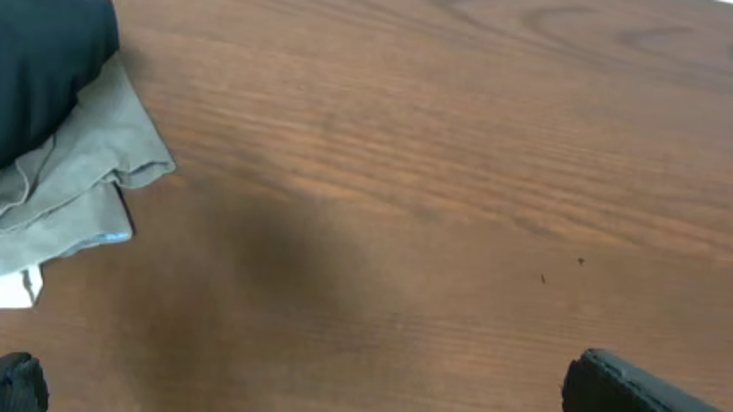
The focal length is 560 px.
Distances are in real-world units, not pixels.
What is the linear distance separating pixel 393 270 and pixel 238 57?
0.21 meters

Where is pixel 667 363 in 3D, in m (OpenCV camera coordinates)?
(0.200, 0.105, 0.398)

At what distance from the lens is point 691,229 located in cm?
46.7

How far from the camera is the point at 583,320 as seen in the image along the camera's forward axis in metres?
0.40

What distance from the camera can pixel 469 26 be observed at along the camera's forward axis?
527 mm

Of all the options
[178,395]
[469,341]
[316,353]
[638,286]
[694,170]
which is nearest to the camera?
[178,395]

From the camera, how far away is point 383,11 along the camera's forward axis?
1.665 feet

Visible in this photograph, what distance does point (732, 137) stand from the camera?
0.54 meters

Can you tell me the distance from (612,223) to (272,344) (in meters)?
0.28

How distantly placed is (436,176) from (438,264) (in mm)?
72

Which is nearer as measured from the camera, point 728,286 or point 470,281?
point 470,281

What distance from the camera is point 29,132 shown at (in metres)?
0.27

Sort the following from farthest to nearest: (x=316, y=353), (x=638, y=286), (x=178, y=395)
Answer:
(x=638, y=286) → (x=316, y=353) → (x=178, y=395)

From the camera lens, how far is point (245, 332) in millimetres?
328

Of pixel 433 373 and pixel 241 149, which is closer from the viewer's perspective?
pixel 433 373

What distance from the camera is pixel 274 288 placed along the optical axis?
34.7 cm

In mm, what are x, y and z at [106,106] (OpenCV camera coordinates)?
(-175, -67, 354)

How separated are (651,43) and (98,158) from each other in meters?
0.54

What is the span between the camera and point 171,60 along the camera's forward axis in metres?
0.41

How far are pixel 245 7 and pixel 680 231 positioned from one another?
15.69 inches

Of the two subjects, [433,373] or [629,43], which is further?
[629,43]

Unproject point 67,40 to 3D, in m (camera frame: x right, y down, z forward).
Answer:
(-0.156, -0.086, 0.271)

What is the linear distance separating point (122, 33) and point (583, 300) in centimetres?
39.7
